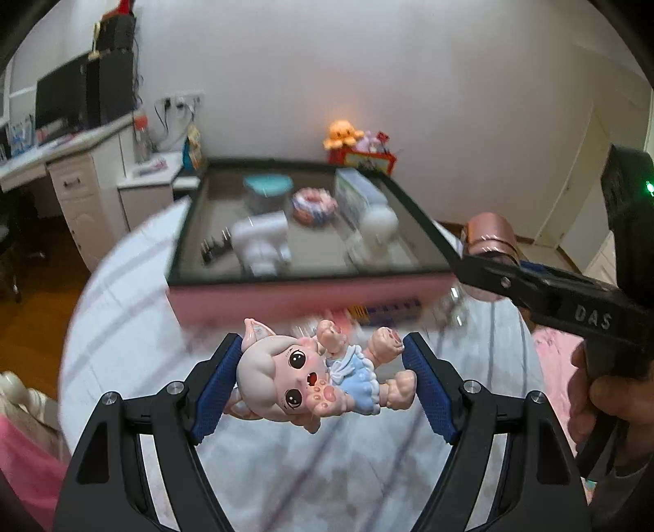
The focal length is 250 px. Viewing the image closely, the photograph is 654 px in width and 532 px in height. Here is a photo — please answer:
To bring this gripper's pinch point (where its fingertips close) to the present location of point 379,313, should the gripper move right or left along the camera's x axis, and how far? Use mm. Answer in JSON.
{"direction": "right", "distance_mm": 53}

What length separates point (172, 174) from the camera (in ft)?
3.161

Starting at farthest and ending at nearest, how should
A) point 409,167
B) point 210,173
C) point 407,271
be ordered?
point 409,167 > point 210,173 > point 407,271

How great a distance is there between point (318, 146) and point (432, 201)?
977mm

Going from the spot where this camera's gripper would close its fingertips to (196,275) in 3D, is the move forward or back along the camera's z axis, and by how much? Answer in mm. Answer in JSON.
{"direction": "forward", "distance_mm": 37}

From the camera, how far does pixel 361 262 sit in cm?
27.4

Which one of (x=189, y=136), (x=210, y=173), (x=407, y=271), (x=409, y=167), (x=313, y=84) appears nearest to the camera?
(x=407, y=271)

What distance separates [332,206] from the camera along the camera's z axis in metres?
0.332

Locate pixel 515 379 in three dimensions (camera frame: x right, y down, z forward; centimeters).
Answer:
(21.6, 12.3, 19.7)

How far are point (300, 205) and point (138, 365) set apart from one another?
259mm

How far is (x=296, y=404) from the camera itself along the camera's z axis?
86mm

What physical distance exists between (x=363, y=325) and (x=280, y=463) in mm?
139

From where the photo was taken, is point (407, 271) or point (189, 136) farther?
point (189, 136)

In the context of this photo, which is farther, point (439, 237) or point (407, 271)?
point (439, 237)

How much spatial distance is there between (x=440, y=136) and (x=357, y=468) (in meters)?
1.780

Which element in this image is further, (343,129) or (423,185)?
(423,185)

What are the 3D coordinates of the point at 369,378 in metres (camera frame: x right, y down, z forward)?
(0.019, 0.043, 0.091)

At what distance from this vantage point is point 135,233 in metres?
0.263

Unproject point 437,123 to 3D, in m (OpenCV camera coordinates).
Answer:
(0.759, -0.947, 1.310)

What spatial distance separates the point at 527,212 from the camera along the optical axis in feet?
6.583

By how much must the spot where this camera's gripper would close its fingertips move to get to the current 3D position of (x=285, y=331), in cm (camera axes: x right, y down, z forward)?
(-3.0, 1.9, 8.1)

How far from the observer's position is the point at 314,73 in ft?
3.371

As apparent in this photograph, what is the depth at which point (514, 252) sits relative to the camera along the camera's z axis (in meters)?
0.130

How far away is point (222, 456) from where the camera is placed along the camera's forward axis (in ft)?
0.407

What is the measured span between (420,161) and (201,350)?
67.58 inches

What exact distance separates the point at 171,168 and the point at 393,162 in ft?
3.789

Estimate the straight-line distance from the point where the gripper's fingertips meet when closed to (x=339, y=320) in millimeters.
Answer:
82
